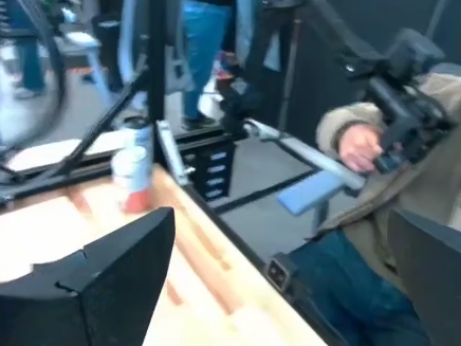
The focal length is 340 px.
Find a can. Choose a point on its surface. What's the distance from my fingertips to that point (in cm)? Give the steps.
Where the fingertips would meet: at (285, 225), depth: about 11.0 cm
Can: at (130, 167), depth: about 61.9 cm
Ahead = object depth - fingertip depth = 61.9 - 11.0 = 50.9 cm
Right of the fingertips: about -23.3 cm
Down from the fingertips: about -1.4 cm
Distance = sqrt(ahead^2 + right^2 + down^2) = sqrt(50.9^2 + (-23.3)^2 + (-1.4)^2) = 56.0 cm
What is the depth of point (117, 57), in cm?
201.4
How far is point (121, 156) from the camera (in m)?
0.627
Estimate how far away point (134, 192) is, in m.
0.644
